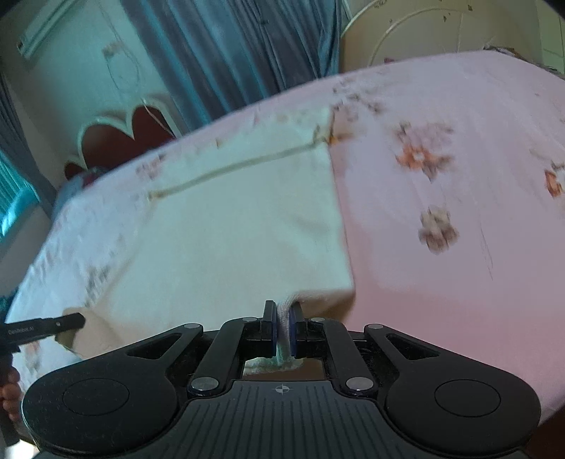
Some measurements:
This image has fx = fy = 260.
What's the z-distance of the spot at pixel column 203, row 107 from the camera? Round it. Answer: 161 cm
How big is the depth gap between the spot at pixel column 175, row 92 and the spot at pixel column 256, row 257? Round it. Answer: 126 cm
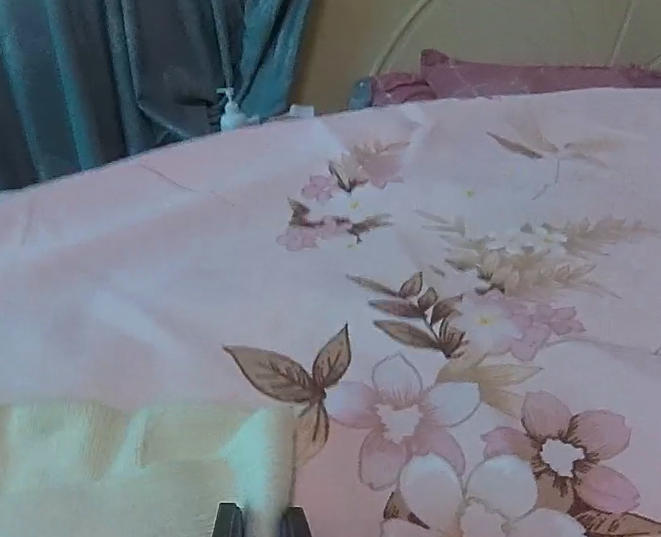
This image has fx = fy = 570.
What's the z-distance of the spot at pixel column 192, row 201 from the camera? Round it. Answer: 31 cm
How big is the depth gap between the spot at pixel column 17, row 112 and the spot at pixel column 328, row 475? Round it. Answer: 108 cm
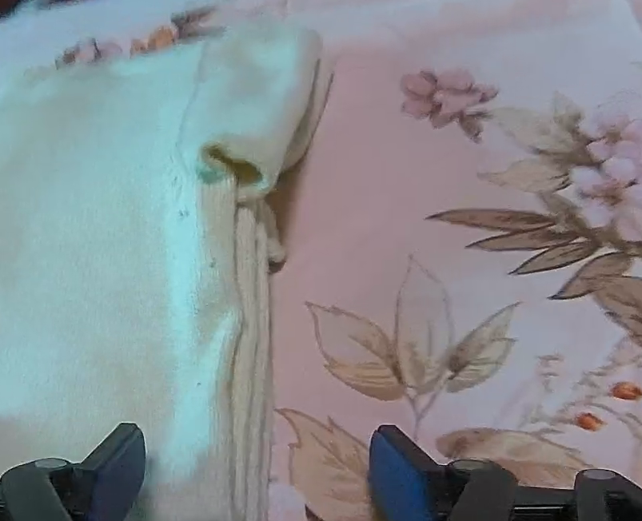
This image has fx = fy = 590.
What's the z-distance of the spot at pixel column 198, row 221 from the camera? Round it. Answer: 20 cm
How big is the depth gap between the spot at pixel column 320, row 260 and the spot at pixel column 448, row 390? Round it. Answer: 4 cm
